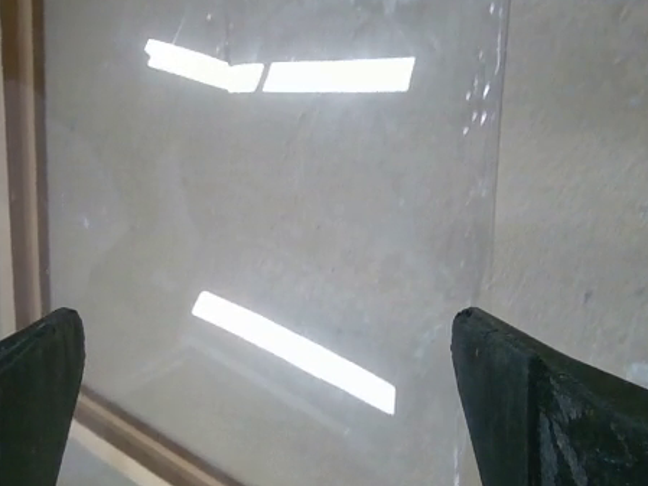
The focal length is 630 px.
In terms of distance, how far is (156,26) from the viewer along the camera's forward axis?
10.32 inches

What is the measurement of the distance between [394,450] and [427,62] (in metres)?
0.151

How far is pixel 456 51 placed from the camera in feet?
0.667

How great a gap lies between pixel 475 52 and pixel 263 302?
13.2cm

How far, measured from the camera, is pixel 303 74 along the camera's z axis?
233 millimetres

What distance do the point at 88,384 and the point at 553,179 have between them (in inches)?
11.03

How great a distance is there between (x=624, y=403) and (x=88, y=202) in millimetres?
279

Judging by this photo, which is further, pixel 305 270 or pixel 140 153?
pixel 140 153

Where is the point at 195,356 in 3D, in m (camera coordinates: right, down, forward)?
(-0.063, 0.056, 0.302)

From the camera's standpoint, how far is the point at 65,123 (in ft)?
1.007

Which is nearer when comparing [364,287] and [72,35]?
[364,287]

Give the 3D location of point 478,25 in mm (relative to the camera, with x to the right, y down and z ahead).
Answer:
(47, -67, 198)

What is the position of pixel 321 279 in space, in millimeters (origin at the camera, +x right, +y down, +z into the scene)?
(-2, 15, 253)

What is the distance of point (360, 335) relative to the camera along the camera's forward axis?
250 millimetres

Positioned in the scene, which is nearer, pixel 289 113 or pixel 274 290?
pixel 289 113

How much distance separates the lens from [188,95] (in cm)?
26.3

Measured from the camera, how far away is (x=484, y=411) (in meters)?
0.130

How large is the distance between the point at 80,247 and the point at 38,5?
122 mm

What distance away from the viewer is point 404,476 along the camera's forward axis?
0.256 m

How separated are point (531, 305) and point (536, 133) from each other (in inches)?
2.21

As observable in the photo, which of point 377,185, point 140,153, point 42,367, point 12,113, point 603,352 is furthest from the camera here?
point 12,113

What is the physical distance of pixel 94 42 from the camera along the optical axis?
283 mm

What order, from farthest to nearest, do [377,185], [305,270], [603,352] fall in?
1. [305,270]
2. [377,185]
3. [603,352]
